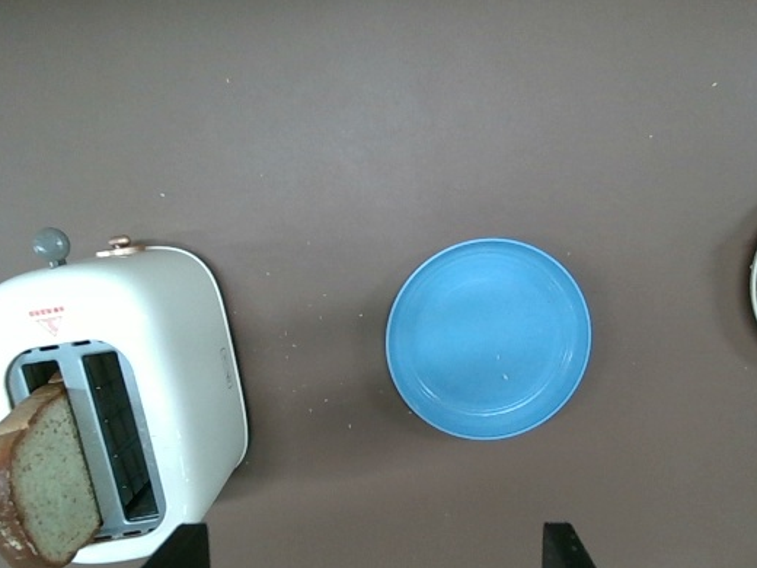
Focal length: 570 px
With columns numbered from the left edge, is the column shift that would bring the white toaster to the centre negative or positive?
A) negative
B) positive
B
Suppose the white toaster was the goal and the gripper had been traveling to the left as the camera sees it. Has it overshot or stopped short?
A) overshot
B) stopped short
B
